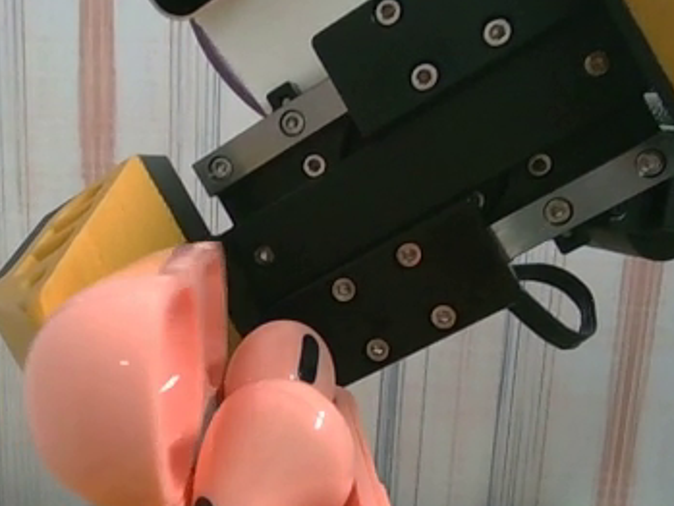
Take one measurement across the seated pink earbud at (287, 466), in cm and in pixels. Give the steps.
True size ≈ 1.4 cm
Edge pixels: (197, 466), (352, 466)
Size in pixels = 352 - 197 = 155 px
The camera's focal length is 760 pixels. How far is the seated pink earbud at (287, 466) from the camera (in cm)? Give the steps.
Distance from the camera = focal length * true size / size in pixels = 760 * 1.4 / 155 = 6.9 cm
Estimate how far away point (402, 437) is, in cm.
75.9
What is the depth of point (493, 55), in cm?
14.4
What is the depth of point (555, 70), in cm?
14.5
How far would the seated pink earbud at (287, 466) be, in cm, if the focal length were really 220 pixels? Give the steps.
Distance from the camera = focal length * true size / size in pixels = 220 * 1.4 / 155 = 2.0 cm
